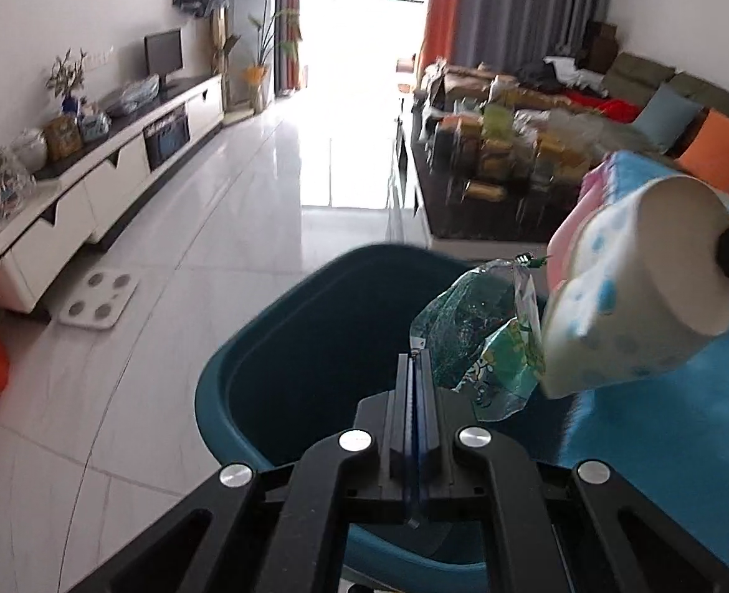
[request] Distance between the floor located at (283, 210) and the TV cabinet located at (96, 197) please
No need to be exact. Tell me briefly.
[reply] I'd say 840 millimetres.
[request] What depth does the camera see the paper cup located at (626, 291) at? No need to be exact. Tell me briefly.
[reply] 84 millimetres or so.
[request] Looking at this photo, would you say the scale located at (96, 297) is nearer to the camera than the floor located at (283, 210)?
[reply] Yes
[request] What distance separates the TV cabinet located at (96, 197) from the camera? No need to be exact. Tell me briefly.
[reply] Its depth is about 1242 millimetres.
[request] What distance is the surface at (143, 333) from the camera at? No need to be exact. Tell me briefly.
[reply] It's 1055 millimetres away.
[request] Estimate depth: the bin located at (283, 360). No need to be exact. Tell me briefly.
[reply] Its depth is about 222 millimetres.
